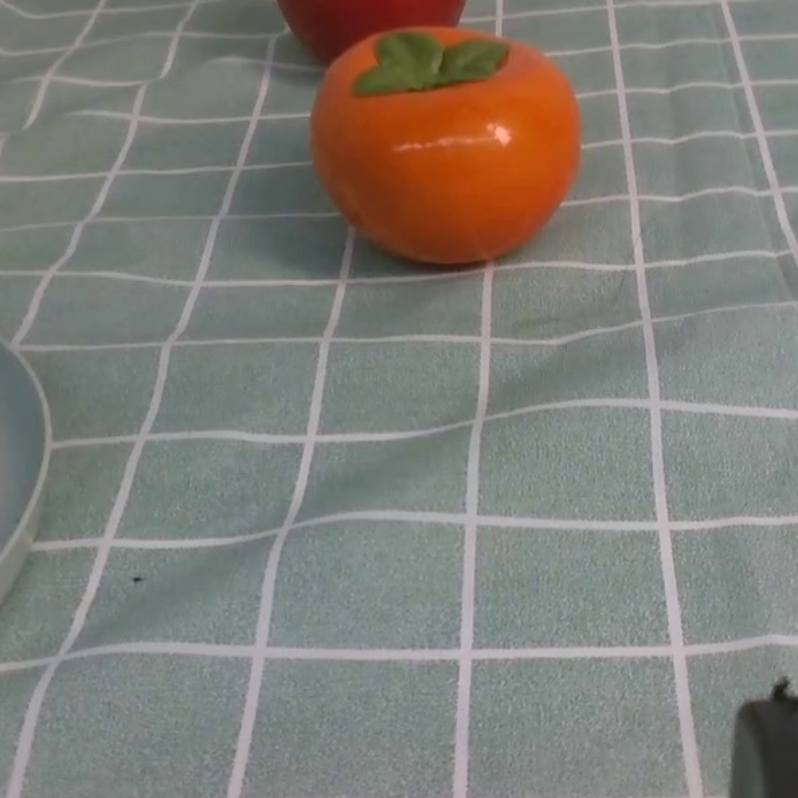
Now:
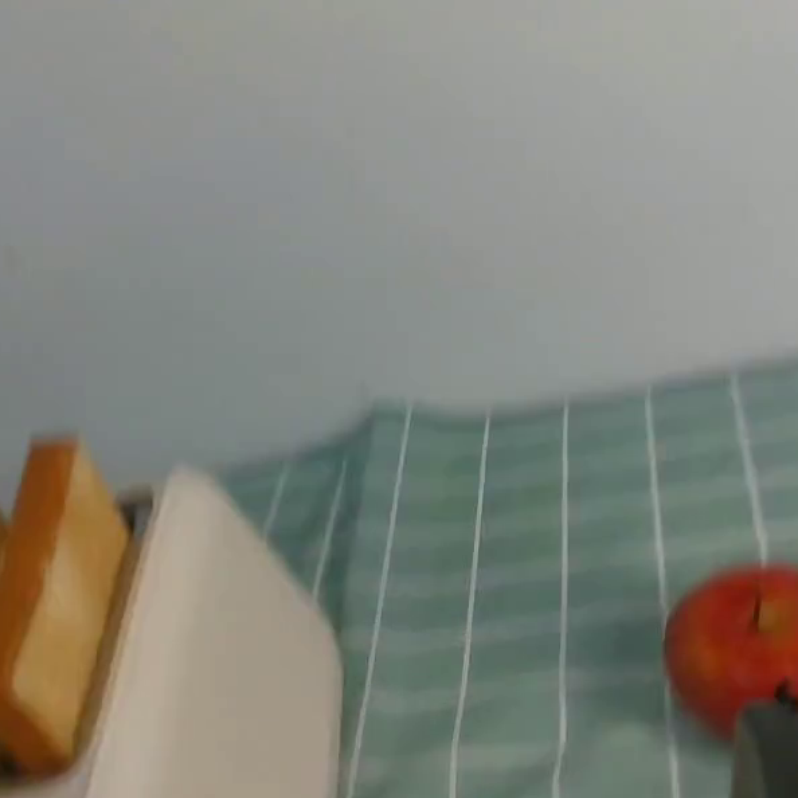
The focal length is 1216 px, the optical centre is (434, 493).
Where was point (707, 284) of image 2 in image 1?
out of view
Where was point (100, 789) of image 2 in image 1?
out of view
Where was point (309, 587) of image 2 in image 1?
out of view
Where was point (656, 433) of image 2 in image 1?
out of view
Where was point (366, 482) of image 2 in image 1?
out of view
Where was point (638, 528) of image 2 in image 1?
out of view
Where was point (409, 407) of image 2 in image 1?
out of view
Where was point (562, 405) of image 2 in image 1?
out of view
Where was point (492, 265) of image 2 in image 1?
out of view
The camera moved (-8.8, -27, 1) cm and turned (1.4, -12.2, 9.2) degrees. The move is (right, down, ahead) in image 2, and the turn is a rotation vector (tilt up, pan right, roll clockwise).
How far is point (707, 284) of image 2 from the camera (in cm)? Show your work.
Match in image 1: out of view, so can't triangulate
Depth: about 65.3 cm
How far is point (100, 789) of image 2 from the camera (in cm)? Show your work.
Match in image 1: out of view, so can't triangulate
Depth: about 37.1 cm
